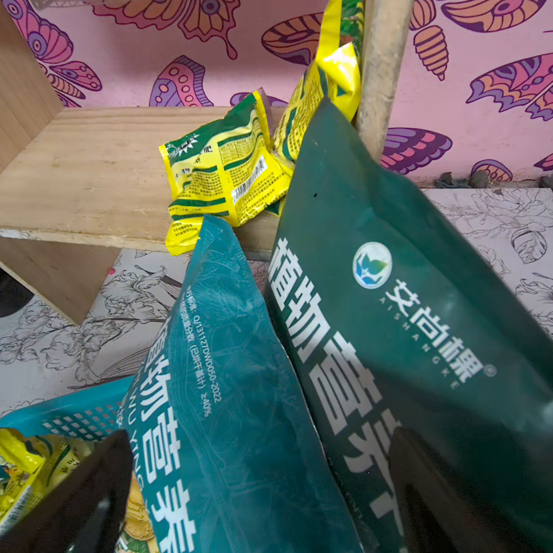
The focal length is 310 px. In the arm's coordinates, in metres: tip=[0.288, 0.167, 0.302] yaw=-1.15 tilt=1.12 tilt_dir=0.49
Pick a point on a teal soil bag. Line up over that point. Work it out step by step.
Teal soil bag: pixel (417, 348)
Where the gripper would land: (281, 474)
Error right in the image ≈ 0.055 m
Error up in the image ≈ 0.031 m
Image right, in the arm's axes = (cos(yaw), sin(yaw)) = (cos(-1.15), sin(-1.15)) = (0.408, -0.913)
Image up, in the arm's axes = (-sin(yaw), cos(yaw)) = (0.913, 0.408)
Move = error right × image right + error up × image up = 0.055 × (0.408, -0.913) + 0.031 × (0.913, 0.408) = (0.051, -0.038) m
New position = tip + move = (0.288, 0.167) + (0.051, -0.038) = (0.339, 0.129) m
Length of the move = √(0.051² + (-0.038)²) = 0.064 m
Lined up before moving (within 0.02 m)? 0.064 ≥ 0.02, so no
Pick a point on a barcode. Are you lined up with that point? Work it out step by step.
Barcode: pixel (239, 192)
Where the gripper would land: (281, 474)
Error right in the image ≈ -0.028 m
Error up in the image ≈ 0.170 m
Image right, in the arm's axes = (cos(yaw), sin(yaw)) = (cos(-1.15), sin(-1.15)) = (0.408, -0.913)
Image up, in the arm's axes = (-sin(yaw), cos(yaw)) = (0.913, 0.408)
Move = error right × image right + error up × image up = -0.028 × (0.408, -0.913) + 0.170 × (0.913, 0.408) = (0.144, 0.095) m
New position = tip + move = (0.288, 0.167) + (0.144, 0.095) = (0.432, 0.262) m
Length of the move = √(0.144² + 0.095²) = 0.173 m
Lined up (within 0.02 m)? 0.173 ≥ 0.02, so no
